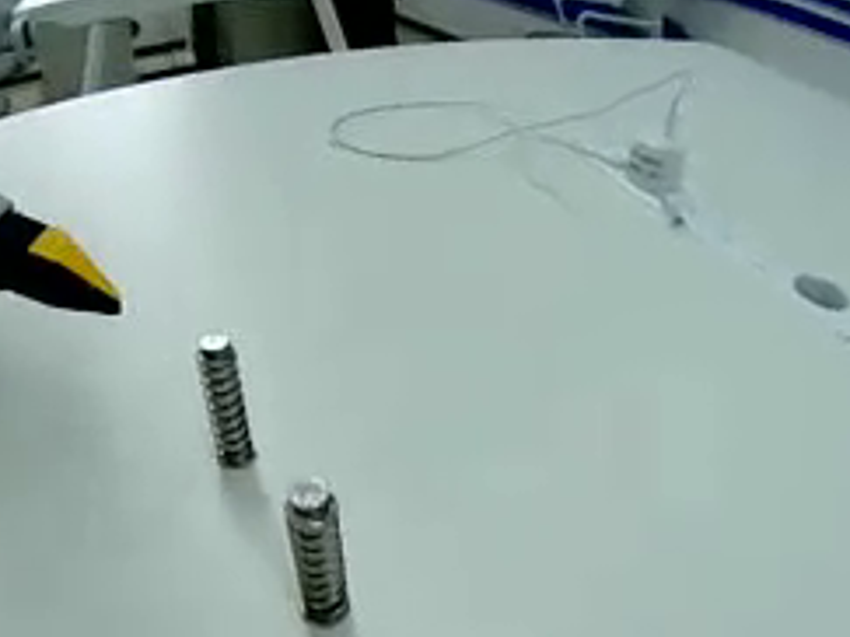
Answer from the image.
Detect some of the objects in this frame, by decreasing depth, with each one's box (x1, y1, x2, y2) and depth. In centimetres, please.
white power strip: [626, 140, 686, 203], 51.8 cm
metal spring cylinder: [196, 332, 255, 469], 26.5 cm
metal spring cylinder: [283, 480, 350, 626], 21.1 cm

